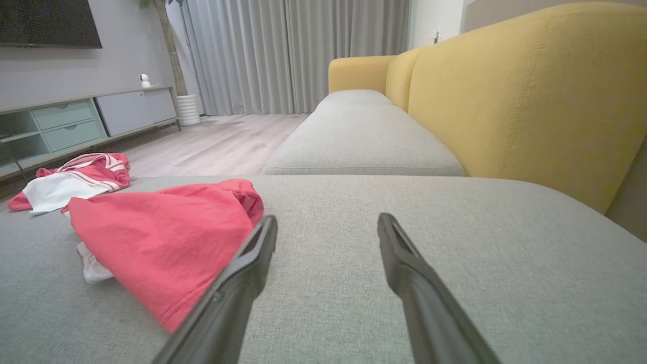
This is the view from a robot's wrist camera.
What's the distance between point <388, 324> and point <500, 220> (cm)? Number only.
22.4
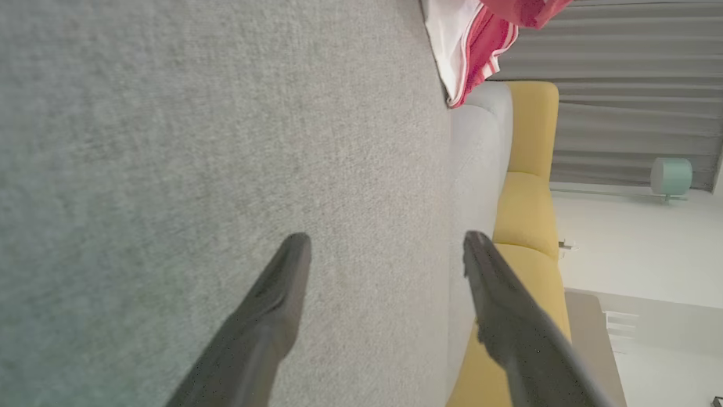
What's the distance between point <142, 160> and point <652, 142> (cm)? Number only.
407.6
